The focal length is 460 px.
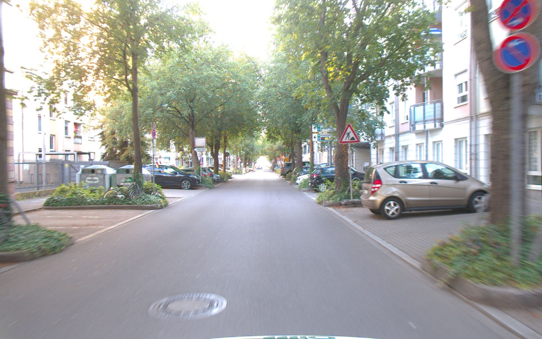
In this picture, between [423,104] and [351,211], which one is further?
[423,104]

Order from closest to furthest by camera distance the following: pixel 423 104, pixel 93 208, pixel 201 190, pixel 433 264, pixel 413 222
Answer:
pixel 433 264 → pixel 413 222 → pixel 93 208 → pixel 423 104 → pixel 201 190

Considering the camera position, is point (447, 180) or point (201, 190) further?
point (201, 190)

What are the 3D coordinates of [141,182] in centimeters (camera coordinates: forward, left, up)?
(1860, 546, -63)

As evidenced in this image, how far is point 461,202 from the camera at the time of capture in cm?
1264

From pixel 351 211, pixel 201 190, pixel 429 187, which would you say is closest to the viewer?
pixel 429 187

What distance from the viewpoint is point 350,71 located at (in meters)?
17.4

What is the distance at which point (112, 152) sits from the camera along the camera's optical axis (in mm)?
48933

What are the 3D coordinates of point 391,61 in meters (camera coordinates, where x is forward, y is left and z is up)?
(18.21, -4.65, 4.00)

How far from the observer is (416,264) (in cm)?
737

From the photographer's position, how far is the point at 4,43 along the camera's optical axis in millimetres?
8854

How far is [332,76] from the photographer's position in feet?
55.0

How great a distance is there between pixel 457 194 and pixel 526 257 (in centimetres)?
751

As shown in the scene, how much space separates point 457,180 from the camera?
12.7 metres

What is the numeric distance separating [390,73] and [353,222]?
28.6 feet

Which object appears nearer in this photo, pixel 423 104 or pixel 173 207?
pixel 173 207

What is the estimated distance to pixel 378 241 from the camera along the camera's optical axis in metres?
9.83

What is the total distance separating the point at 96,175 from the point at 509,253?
1859 cm

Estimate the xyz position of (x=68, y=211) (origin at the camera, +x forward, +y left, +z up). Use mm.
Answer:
(17160, 7802, -1608)

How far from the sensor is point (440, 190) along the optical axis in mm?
13079

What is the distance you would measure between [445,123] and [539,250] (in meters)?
18.4

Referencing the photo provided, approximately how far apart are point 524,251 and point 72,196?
16.8 m

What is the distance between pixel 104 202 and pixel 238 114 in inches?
1032
